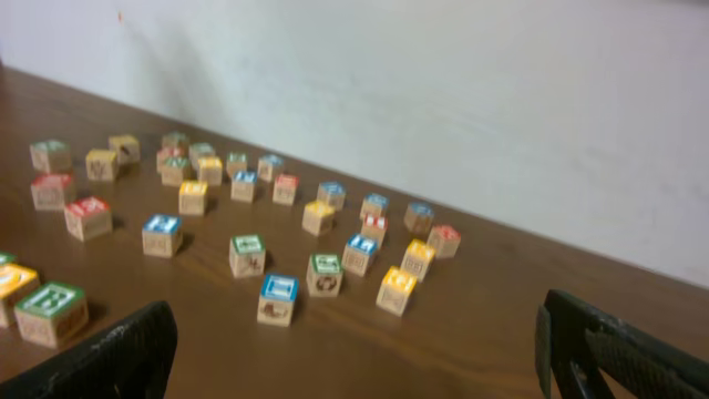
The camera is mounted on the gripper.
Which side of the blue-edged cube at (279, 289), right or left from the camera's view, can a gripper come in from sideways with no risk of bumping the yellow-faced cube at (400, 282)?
Left.
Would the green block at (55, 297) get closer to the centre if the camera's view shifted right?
No.
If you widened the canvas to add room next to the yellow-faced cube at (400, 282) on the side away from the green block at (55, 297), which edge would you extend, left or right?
Right.
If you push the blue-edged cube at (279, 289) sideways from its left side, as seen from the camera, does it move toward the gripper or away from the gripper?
Toward the gripper.
